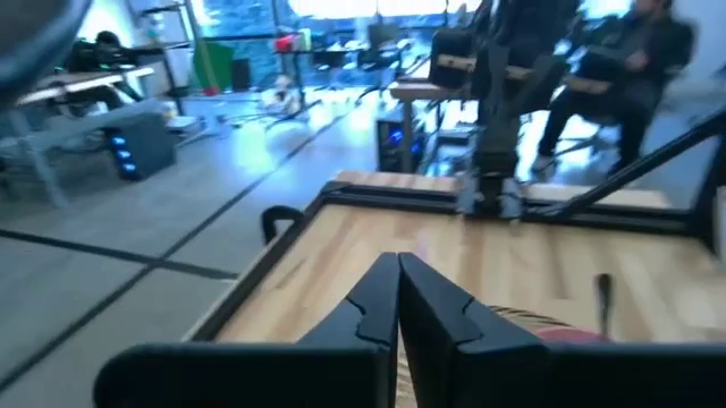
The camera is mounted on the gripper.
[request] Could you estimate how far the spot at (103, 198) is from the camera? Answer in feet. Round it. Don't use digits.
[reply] Nine feet
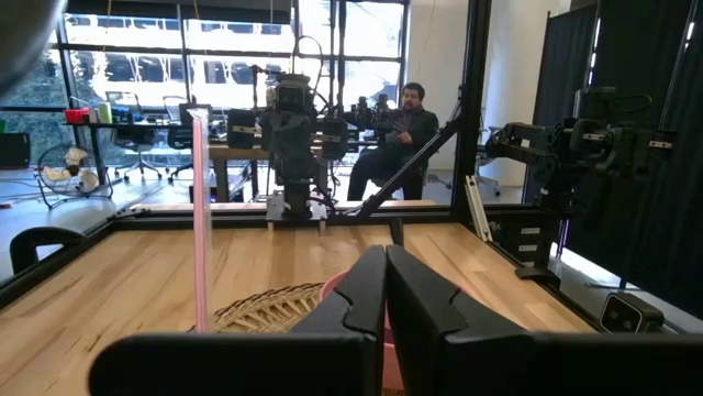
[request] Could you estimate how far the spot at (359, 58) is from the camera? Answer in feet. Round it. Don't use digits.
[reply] Thirteen feet
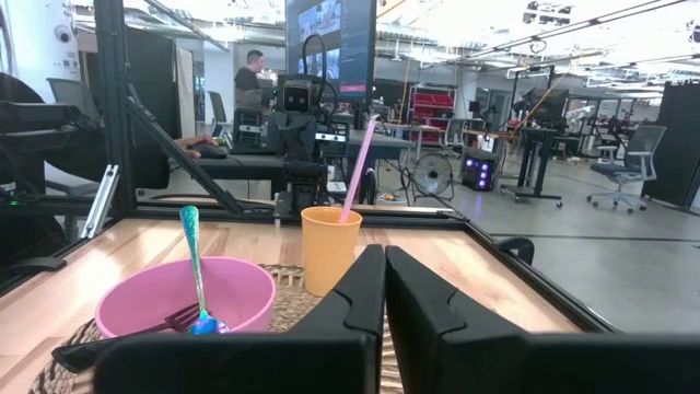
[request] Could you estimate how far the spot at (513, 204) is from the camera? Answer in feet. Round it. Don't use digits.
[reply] Sixteen feet
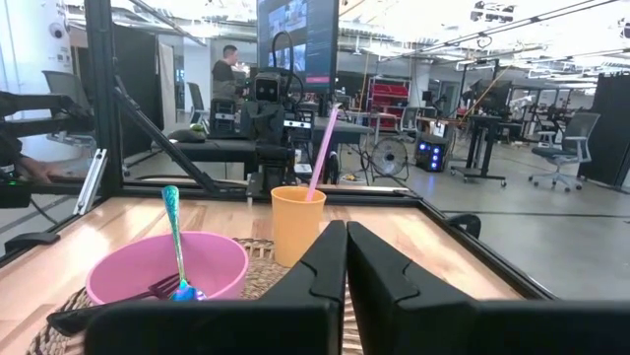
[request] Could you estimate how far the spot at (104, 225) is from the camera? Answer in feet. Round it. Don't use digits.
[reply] Two feet
